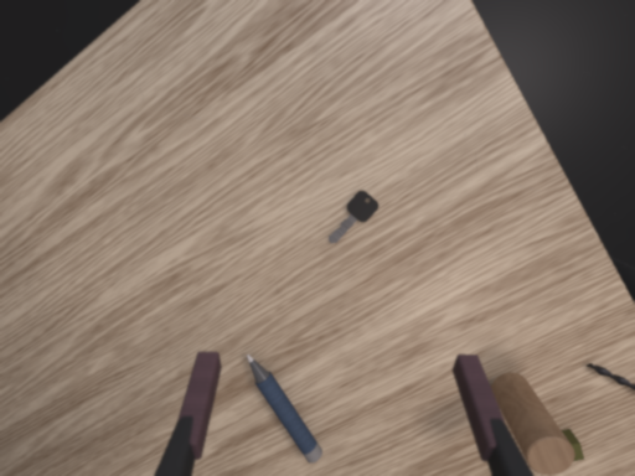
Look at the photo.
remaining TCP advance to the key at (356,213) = 7.4 in
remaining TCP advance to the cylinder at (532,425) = 2.7 in
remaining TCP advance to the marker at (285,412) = 4.6 in
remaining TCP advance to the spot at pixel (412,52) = 9.0 in
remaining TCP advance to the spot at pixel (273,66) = 9.3 in
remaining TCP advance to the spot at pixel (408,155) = 8.0 in
